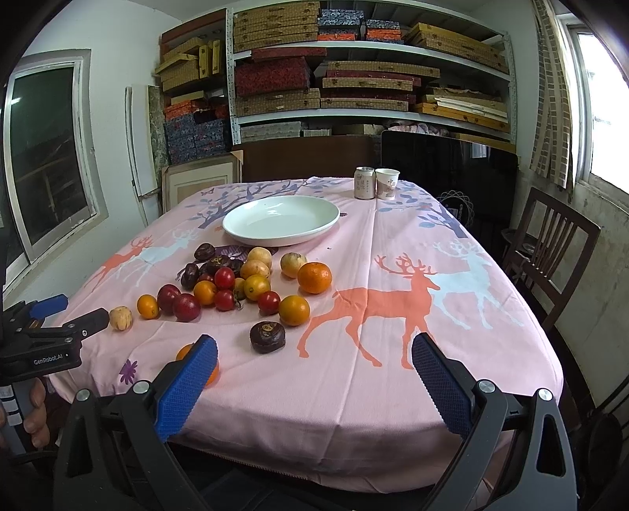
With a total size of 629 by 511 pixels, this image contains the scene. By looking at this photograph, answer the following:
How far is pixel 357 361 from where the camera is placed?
235mm

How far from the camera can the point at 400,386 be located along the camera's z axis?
0.663 ft

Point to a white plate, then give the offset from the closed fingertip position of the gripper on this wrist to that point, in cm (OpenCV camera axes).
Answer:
[281,219], offset (-8.3, -15.1, 43.1)

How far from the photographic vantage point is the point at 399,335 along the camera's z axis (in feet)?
0.86

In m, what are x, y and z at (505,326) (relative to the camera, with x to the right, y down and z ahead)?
(0.248, 0.077, 0.240)

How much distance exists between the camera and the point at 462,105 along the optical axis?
1035mm

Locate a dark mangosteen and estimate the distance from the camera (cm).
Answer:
(267, 336), 24.8 cm

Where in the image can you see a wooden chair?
(550, 244)

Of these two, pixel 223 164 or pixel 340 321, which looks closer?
pixel 340 321

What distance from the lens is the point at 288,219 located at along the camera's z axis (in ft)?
1.83

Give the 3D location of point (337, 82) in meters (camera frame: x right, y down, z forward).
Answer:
(0.126, -1.081, 1.107)

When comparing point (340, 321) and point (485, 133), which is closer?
point (340, 321)

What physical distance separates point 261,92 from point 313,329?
1.42 meters

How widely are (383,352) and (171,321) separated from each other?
283 mm

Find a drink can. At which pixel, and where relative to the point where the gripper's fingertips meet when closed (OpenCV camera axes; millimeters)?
(364,183), offset (137, -281, 532)

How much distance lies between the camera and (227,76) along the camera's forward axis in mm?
1111

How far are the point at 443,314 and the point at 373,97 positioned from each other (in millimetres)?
1419

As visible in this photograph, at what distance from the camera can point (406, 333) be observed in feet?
0.86

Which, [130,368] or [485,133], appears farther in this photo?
[485,133]

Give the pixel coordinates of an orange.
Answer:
(182,353)

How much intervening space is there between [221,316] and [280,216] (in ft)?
1.11

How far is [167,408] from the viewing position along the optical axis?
60 mm
